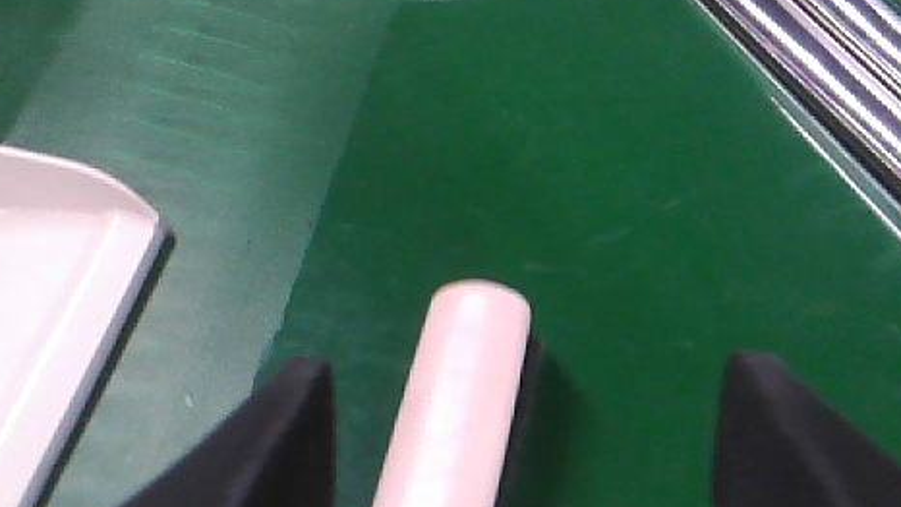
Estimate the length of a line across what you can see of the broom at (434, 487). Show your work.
Physical size ≈ 4.0 cm
Edge pixels: (379, 474), (495, 502)
Size in the image = √((495 - 379)² + (502 - 474)²) = 119 px
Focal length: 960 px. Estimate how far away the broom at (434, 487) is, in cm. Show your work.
Depth = focal length · physical size / size in the image = 960 · 4.0 / 119 = 32.3 cm
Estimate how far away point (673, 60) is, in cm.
48.6
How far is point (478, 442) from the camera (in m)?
0.32
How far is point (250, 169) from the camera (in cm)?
44.2
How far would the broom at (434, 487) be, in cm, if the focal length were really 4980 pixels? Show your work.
Depth = focal length · physical size / size in the image = 4980 · 4.0 / 119 = 167.4 cm
